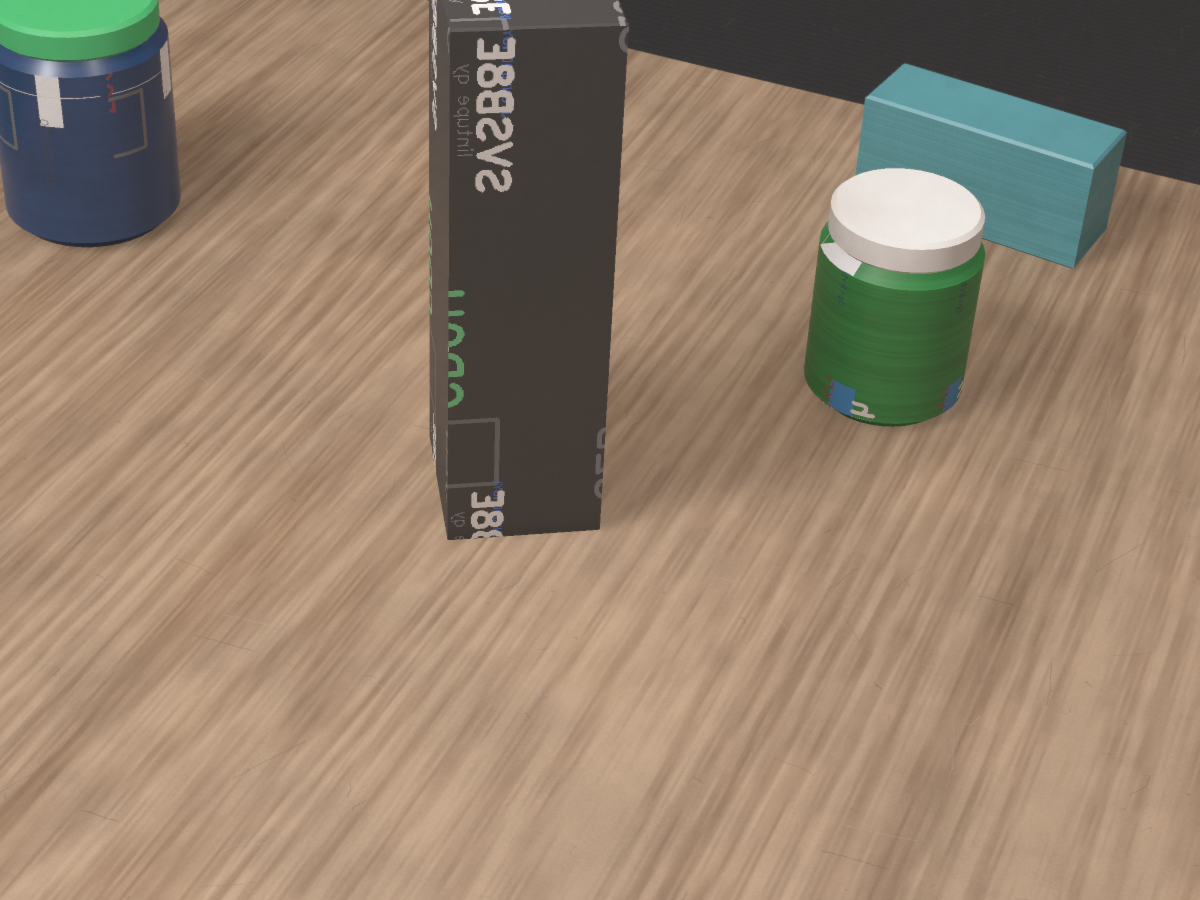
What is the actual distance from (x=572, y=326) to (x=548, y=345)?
12 millimetres

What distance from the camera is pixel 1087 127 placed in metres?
1.074

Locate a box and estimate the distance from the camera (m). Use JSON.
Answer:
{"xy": [522, 258], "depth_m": 0.818}

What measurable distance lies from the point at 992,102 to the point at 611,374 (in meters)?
0.251

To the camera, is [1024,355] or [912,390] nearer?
[912,390]

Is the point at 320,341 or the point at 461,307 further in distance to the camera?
the point at 320,341

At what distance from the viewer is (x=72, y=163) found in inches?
40.19

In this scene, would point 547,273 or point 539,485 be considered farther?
point 539,485

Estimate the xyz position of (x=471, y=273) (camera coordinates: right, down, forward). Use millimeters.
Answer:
(-47, -65, 818)

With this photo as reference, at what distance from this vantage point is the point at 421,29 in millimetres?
1250

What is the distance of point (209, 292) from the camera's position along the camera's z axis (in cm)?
102.9

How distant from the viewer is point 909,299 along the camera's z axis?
0.922 metres

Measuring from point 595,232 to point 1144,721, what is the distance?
27.2 centimetres

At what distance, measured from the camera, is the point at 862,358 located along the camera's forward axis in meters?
0.945

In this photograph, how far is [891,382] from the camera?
0.948 meters

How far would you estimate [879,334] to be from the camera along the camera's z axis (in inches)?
36.80

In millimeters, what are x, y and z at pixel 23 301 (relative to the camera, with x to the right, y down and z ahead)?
(-262, -68, 1016)

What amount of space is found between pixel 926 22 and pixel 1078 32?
18.7 centimetres
